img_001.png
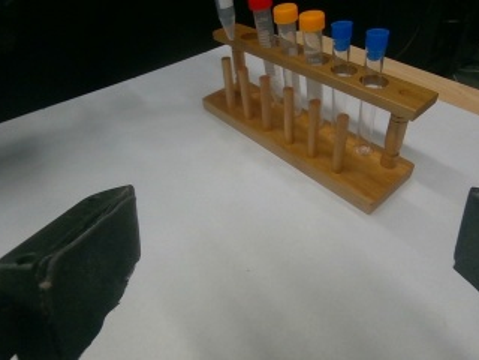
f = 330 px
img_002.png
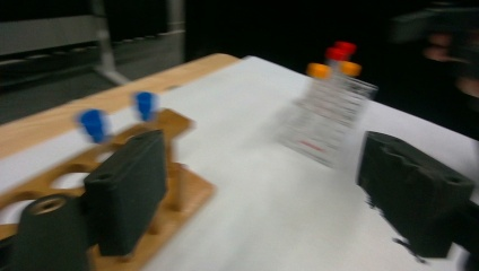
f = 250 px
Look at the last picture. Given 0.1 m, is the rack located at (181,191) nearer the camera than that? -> no
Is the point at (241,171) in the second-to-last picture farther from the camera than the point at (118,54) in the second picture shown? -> no
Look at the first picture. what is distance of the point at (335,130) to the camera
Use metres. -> 0.255
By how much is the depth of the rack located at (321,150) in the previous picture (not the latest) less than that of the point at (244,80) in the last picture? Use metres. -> 0.213
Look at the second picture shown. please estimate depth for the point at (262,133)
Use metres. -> 0.378
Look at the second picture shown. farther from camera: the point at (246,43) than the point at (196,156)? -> yes
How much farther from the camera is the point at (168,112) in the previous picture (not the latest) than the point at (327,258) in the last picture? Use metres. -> 0.177
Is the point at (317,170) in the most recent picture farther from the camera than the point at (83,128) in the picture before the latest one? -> no
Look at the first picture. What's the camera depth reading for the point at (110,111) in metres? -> 0.425
